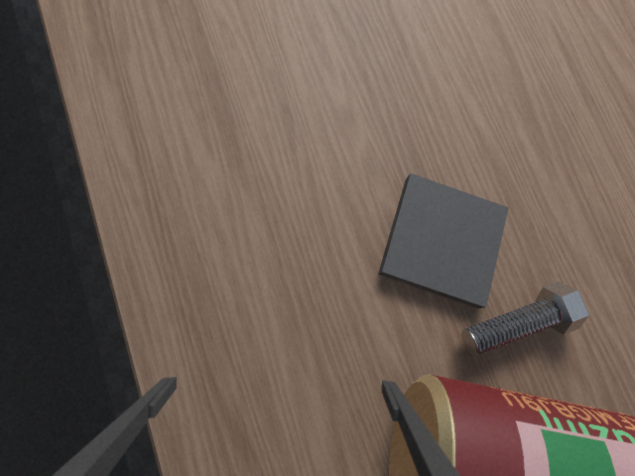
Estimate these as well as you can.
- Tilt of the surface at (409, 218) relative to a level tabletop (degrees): 0°
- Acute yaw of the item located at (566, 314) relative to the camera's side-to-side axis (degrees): 19°
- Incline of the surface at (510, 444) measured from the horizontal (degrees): 26°
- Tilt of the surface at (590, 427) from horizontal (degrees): 50°
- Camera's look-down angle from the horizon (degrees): 76°
